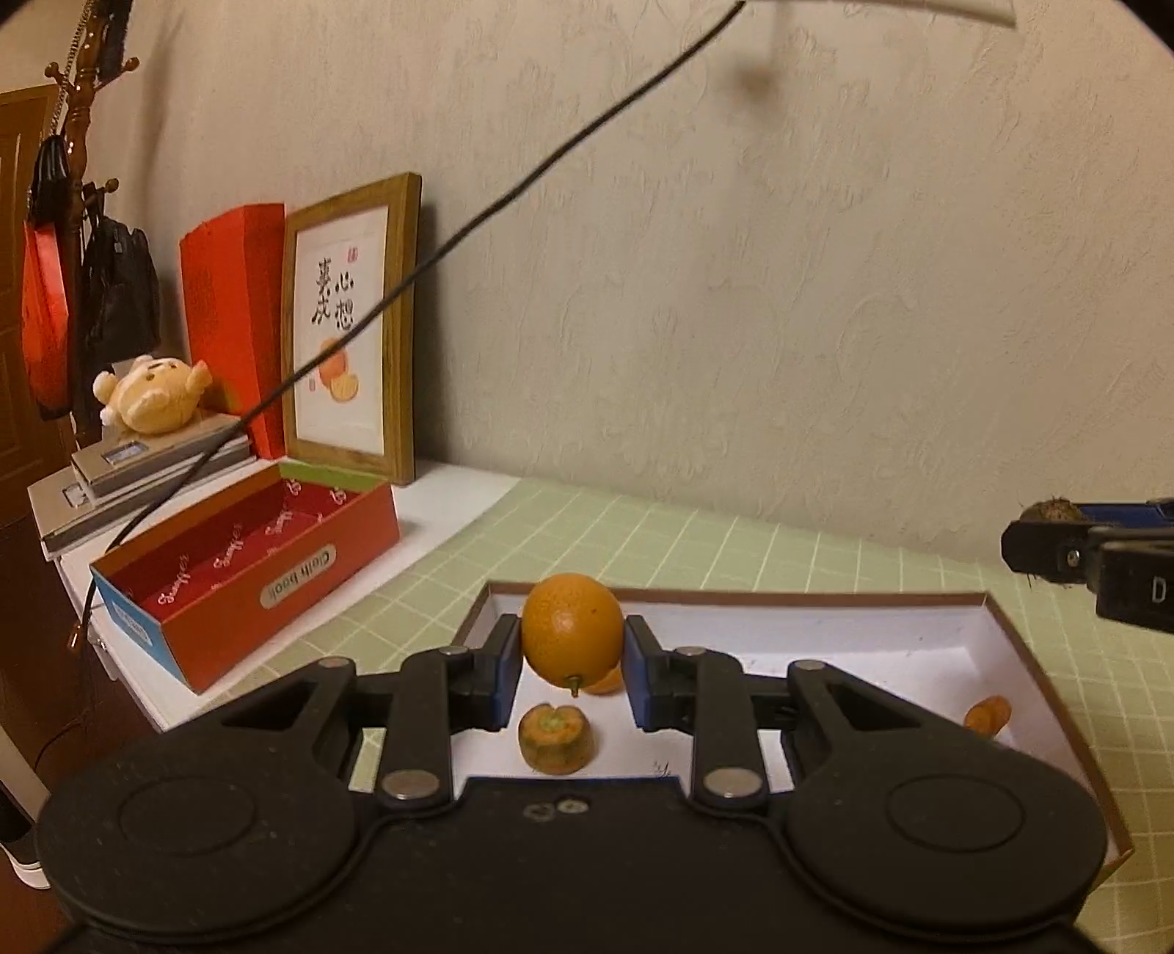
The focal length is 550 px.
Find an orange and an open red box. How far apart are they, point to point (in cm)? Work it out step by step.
Orange: pixel (573, 641), depth ≈ 14.0 cm
Open red box: pixel (250, 580), depth ≈ 32.2 cm
Gap in the image plane ≈ 22.2 cm
Depth gap = 32.2 − 14.0 = 18.2 cm
Total distance = √(gap in the image plane² + depth gap²) = √(22.2² + 18.2²) = 28.7 cm
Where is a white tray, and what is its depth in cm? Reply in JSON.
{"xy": [881, 646], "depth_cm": 30.3}
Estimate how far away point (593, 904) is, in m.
0.04
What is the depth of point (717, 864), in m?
0.05
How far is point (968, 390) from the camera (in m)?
0.36
